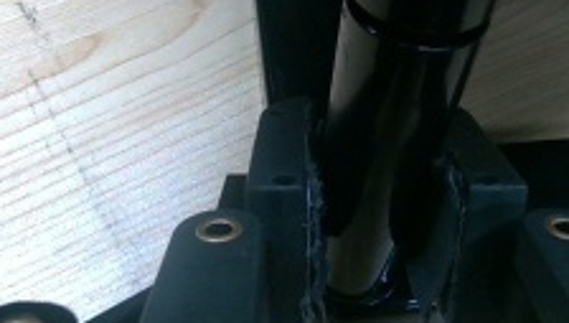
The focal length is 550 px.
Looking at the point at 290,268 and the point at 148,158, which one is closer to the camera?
the point at 290,268

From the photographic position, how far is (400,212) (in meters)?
0.089

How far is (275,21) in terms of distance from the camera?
0.157m

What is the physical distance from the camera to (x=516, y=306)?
0.077 metres

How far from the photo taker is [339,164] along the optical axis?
8.6 centimetres

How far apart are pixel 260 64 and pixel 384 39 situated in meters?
0.096

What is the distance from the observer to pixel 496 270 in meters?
0.080

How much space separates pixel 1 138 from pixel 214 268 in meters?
0.099

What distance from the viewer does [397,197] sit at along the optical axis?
0.282ft

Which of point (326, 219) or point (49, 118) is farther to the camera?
point (49, 118)

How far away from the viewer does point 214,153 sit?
0.141 meters

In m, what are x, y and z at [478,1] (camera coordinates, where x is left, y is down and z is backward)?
(-0.022, -0.018, -0.061)

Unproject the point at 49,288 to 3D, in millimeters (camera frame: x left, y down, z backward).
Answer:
(49, 27, -120)

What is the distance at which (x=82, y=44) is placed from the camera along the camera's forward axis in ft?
0.536

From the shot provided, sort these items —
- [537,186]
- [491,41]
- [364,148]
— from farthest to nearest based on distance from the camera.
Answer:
[491,41], [537,186], [364,148]

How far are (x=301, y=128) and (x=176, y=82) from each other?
70 millimetres

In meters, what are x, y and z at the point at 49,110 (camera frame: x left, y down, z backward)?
(0.061, -0.013, -0.149)

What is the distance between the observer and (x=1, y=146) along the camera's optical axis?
0.142 metres

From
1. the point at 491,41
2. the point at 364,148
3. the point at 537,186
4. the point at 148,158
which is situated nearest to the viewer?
the point at 364,148

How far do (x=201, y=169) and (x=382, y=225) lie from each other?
6.1 centimetres

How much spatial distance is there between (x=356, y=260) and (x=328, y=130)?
0.025m

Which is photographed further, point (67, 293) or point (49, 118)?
point (49, 118)
